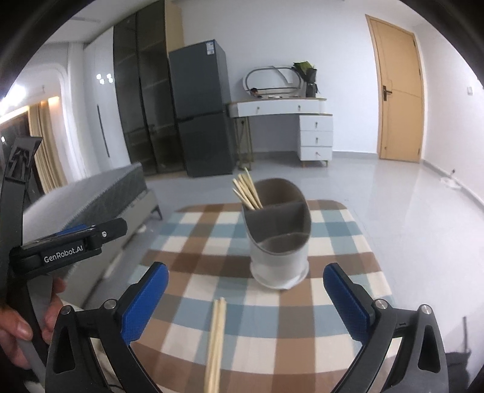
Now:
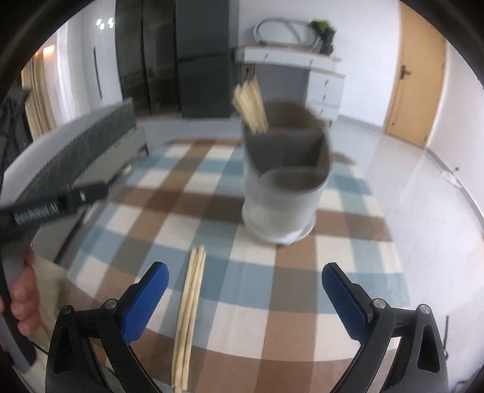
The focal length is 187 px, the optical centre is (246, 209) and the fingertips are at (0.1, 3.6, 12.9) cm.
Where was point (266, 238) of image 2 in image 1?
[271, 287]
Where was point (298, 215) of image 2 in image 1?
[293, 266]
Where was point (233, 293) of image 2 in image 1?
[249, 328]
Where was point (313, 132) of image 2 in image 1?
[296, 201]
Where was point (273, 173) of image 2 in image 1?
[269, 239]
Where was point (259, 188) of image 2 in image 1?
[260, 252]
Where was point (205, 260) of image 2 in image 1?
[226, 307]
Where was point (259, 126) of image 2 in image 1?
[254, 205]
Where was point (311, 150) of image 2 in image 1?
[296, 216]
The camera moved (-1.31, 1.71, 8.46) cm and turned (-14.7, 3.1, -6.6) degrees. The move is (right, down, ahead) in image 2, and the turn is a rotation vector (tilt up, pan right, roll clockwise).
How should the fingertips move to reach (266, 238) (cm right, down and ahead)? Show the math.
Same point in image 1: (271, 287)
Lens distortion: small
With the camera's turn undone = (271, 287) rotated by (14.7, -3.1, 6.6) degrees = (254, 237)
Shift in x = 254 - 266 = -12 px
Pixels from centre = 254 - 246 = 8 px
Depth = (focal length × move right - pixels from centre × move ahead) / shift = (187 × (-1.31) - 8 × 8.46) / (-12) = (-244.97 - 67.68) / (-12) = -312.65 / (-12) = 26.1 cm
Right of the camera = (x - centre x) × depth / focal length = (266 - 246) × 26.1 / 187 = 2.8 cm
Down from the camera = (y - centre y) × depth / focal length = (238 - 209) × 26.1 / 187 = 4.0 cm
From the fingertips = (right, down, depth) - fingertips = (2.8, 4.0, 26.1) - (0.1, 3.6, 12.9) = (2.7, 0.4, 13.2) cm
Between the fingers? no
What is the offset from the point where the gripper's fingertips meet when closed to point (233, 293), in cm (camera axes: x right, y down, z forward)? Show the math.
Same point in image 1: (249, 328)
Lens distortion: too large to triangulate
Depth by eye ≈ 21.3 cm
Right of the camera ≈ -1.6 cm
Down from the camera ≈ 10.3 cm
From the fingertips = (right, down, depth) - fingertips = (-1.6, 10.3, 21.3) - (0.1, 3.6, 12.9) = (-1.7, 6.7, 8.4) cm
Between the fingers? no
